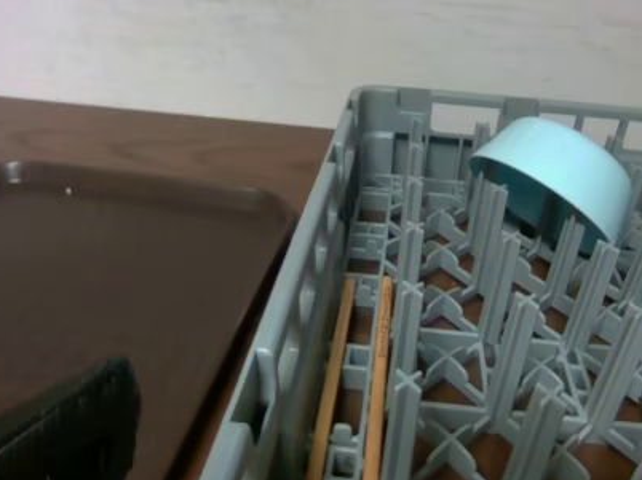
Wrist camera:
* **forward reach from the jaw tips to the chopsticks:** 15.1 cm
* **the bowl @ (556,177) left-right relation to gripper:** right
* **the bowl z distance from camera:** 32.6 cm
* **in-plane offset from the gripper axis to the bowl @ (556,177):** right 10.7 cm and down 4.7 cm
